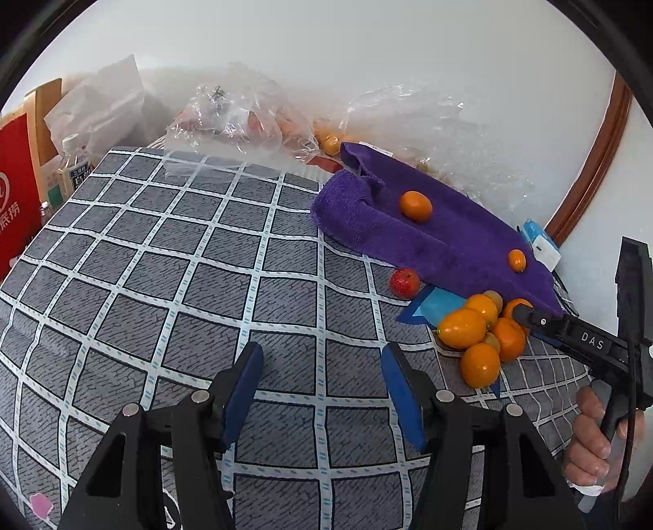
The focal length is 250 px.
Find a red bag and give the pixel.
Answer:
(14, 192)

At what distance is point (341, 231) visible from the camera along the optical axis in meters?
0.196

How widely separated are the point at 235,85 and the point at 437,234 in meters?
0.333

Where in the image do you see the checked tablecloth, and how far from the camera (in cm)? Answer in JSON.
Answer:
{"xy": [163, 265], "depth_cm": 13.6}

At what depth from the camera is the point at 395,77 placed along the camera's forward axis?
33.0 centimetres

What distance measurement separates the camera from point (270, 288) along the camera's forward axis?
152 mm

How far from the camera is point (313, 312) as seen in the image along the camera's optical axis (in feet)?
0.486

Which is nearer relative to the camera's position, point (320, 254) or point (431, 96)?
point (320, 254)

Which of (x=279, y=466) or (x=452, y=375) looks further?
(x=452, y=375)

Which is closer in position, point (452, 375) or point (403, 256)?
point (452, 375)

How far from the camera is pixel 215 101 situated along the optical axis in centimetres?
22.9

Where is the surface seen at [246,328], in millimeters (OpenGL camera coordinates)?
(-41, -25, -130)

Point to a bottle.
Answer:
(74, 163)

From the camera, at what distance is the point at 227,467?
0.257 ft

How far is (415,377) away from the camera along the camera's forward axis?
0.085 m

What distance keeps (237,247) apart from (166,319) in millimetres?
73

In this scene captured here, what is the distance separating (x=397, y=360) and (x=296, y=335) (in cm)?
5.9

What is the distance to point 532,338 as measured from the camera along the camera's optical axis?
0.218m

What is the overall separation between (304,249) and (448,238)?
0.650 ft

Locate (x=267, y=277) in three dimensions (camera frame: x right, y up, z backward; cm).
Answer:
(-3.5, 0.3, -15.7)
